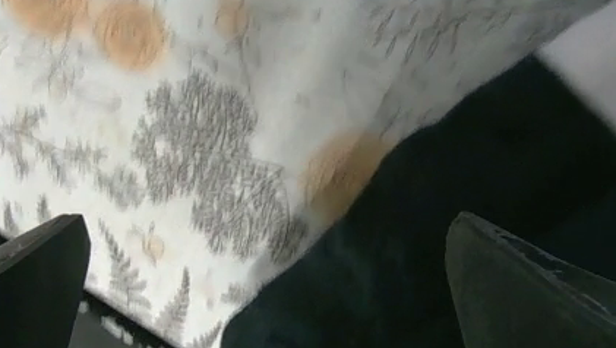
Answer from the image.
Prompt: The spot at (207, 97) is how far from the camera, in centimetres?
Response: 24.4 centimetres.

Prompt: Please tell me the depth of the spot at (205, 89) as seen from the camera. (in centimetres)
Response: 24.3 centimetres.

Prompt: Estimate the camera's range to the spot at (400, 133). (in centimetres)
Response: 23.2 centimetres.

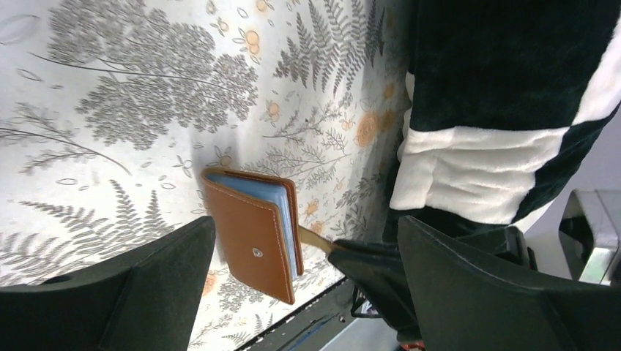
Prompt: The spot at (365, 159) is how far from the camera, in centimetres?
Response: 40.8 centimetres.

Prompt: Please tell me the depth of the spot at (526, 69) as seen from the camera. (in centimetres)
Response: 27.0 centimetres.

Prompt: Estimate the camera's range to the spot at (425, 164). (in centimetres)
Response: 37.9 centimetres.

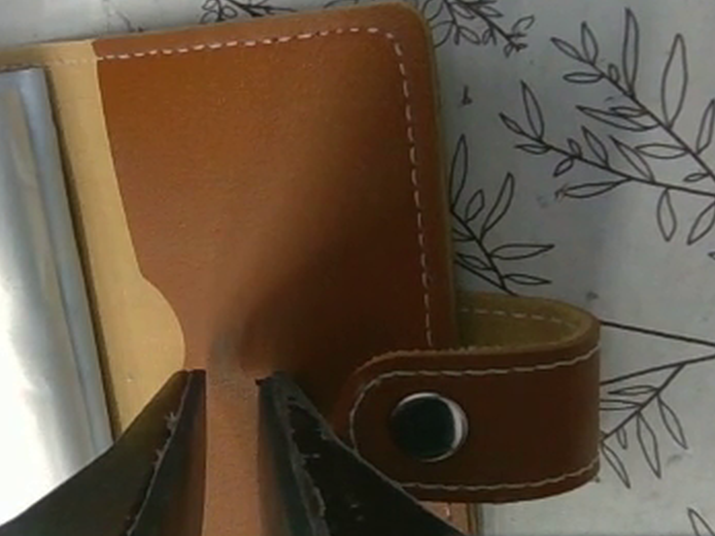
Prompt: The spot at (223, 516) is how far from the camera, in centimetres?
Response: 16.5 centimetres.

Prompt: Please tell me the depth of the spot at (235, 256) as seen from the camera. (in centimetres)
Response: 14.4 centimetres.

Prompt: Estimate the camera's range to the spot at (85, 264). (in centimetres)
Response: 16.3 centimetres.

